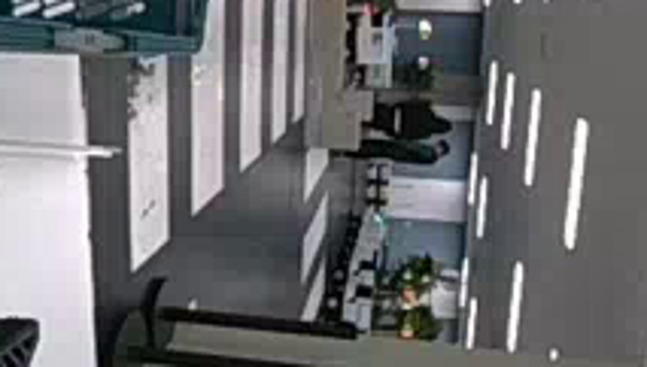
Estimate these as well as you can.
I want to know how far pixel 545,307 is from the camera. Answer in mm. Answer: ~7393 mm
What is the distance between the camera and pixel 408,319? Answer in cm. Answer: ~1072.4 cm
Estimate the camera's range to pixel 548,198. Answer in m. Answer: ~7.609 m
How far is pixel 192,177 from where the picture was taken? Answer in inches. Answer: ~128.7 in
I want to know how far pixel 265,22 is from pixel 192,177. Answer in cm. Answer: ~175.8 cm
